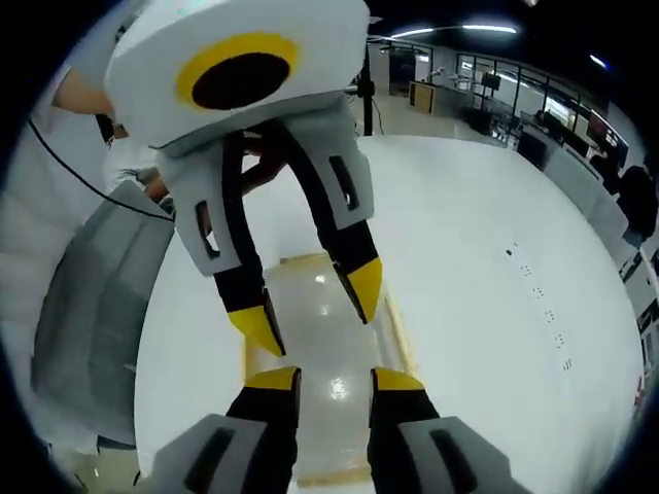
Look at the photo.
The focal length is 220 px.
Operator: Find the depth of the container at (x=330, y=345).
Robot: I'd say 8.4 in.
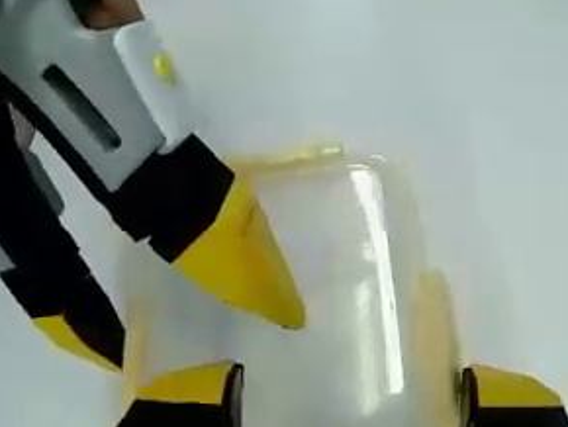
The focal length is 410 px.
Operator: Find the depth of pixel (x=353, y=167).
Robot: I'd say 9.8 in.
